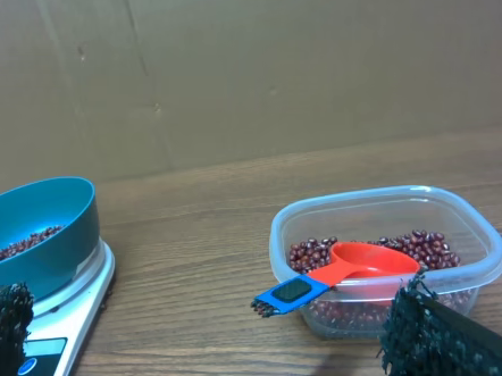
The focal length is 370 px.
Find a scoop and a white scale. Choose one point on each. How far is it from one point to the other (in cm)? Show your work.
Scoop: pixel (360, 260), depth ≈ 28.2 cm
White scale: pixel (65, 312), depth ≈ 34.8 cm
Offset across the image ≈ 26.2 cm
Depth offset = 34.8 − 28.2 = 6.6 cm
Straight-line distance = √(offset across the image² + depth offset²) = √(26.2² + 6.6²) = 27.0 cm
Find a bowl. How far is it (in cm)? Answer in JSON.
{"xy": [52, 201], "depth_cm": 44.5}
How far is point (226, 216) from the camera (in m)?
0.487
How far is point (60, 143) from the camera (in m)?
0.667
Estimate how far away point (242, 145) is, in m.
0.627
